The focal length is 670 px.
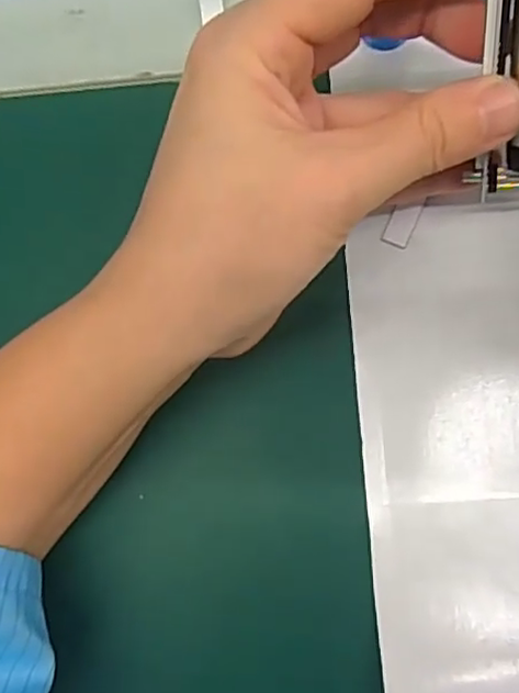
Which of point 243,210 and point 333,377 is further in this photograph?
point 333,377

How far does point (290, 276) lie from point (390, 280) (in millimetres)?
69

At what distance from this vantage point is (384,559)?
0.22m

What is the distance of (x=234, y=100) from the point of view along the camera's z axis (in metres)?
0.17

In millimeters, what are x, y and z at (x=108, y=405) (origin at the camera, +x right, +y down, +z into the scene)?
(-40, 16, 173)

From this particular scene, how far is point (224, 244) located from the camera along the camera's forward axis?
0.17m

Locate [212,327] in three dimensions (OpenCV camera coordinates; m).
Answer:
(-0.012, -0.005, 0.173)

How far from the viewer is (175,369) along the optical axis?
0.18 metres

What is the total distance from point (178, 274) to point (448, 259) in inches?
4.13

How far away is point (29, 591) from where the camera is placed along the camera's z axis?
0.19m

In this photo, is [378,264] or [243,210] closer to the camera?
[243,210]

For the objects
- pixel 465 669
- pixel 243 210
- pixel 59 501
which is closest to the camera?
pixel 243 210

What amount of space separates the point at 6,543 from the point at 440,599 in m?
0.14

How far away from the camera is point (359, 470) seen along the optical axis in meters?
0.22

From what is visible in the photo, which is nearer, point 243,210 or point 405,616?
point 243,210

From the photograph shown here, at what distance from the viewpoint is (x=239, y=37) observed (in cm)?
16.7

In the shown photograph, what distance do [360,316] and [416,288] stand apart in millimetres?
21

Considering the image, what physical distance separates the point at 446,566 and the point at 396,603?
20 mm

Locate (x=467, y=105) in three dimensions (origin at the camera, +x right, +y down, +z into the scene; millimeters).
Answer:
(51, -59, 172)

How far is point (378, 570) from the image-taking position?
0.22m

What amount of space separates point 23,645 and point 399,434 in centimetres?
13.3

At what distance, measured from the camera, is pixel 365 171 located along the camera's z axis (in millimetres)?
168

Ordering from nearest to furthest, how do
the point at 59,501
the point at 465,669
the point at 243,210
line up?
the point at 243,210, the point at 59,501, the point at 465,669
